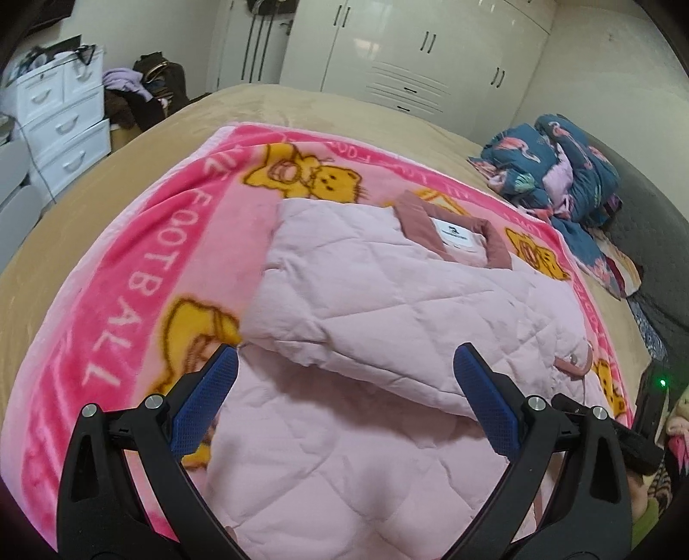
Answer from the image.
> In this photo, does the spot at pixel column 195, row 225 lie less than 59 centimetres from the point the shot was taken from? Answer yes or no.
yes
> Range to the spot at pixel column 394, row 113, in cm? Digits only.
130.6
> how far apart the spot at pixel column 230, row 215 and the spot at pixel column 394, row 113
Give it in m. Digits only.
1.351
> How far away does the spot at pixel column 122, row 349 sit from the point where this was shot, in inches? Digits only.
7.0
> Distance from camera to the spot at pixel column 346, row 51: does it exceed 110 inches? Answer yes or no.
no
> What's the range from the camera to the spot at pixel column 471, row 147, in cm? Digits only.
131.7
